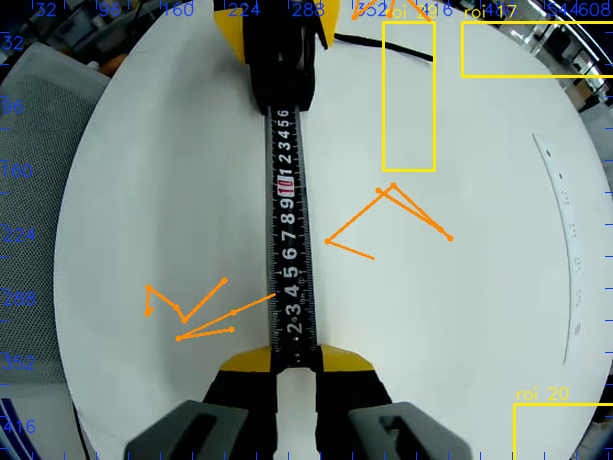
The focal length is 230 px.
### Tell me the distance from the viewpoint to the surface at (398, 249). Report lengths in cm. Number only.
13.7

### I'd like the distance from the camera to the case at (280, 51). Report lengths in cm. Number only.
11.1

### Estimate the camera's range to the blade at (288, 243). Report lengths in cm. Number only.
12.5

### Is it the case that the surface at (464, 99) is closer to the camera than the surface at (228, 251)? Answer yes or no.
No

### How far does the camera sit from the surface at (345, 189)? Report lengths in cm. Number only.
14.6

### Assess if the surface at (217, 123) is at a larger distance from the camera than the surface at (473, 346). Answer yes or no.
Yes

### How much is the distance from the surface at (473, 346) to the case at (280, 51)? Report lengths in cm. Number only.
23.6

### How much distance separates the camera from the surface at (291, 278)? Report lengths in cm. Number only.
11.9

